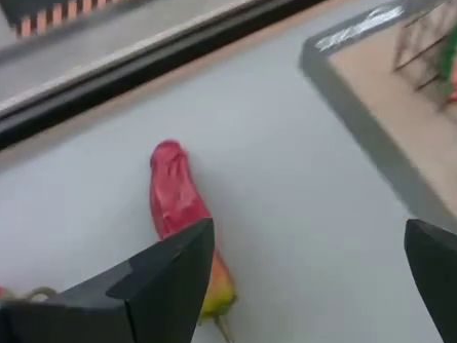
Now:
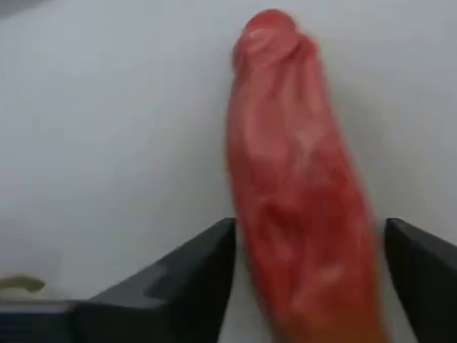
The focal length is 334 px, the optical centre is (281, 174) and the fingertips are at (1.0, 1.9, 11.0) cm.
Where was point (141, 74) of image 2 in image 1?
[106, 174]
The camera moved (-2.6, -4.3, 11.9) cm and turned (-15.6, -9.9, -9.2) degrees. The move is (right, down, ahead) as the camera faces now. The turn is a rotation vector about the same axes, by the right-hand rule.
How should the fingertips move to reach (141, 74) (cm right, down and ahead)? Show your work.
Same point in image 1: (106, 174)
Lens distortion: small
Corrected for the turn = (106, 174) rotated by (15.6, 9.9, 9.2) degrees = (177, 61)
Disparity in x = 177 − 141 = 36 px
Pixels from centre = 177 − 281 = -104 px
Depth = (focal length × move right − pixels from centre × move ahead) / disparity = (334 × (-2.6) − (-104) × 11.9) / 36 = (-868.4 − (-1237.6)) / 36 = 369.2 / 36 = 10.3 cm
Right of the camera = (x − centre x) × depth / focal length = (141 − 281) × 10.3 / 334 = -4.3 cm
Down from the camera = (y − centre y) × depth / focal length = (74 − 174) × 10.3 / 334 = -3.1 cm
From the fingertips = (right, down, depth) − fingertips = (-4.3, -3.1, 10.3) − (1.0, 1.9, 11.0) = (-5.3, -5.0, -0.7) cm
Would the fingertips close on that exact spot? no
